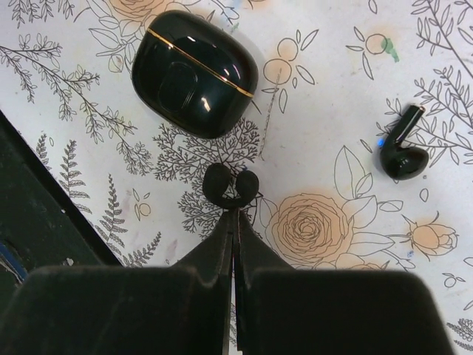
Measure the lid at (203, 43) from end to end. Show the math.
Real size ≈ 4.8 cm
Edge pixels: (159, 15), (257, 79)
Size in pixels = √((257 - 159)² + (79 - 15)²) = 117 px
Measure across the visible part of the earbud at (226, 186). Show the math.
Real size ≈ 2.7 cm
Edge pixels: (203, 181), (256, 194)
Size in pixels = √((256 - 203)² + (194 - 181)²) = 55 px
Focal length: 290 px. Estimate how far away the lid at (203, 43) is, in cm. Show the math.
Distance from the camera = focal length × real size / size in pixels = 290 × 4.8 / 117 = 11.9 cm
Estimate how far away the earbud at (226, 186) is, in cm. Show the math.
Distance from the camera = focal length × real size / size in pixels = 290 × 2.7 / 55 = 14.2 cm
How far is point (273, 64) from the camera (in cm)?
13.1
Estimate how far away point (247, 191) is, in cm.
14.3
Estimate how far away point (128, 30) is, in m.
0.14
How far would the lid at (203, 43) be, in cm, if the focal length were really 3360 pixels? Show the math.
Distance from the camera = focal length × real size / size in pixels = 3360 × 4.8 / 117 = 137.8 cm
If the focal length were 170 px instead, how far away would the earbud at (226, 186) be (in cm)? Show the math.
Distance from the camera = focal length × real size / size in pixels = 170 × 2.7 / 55 = 8.3 cm
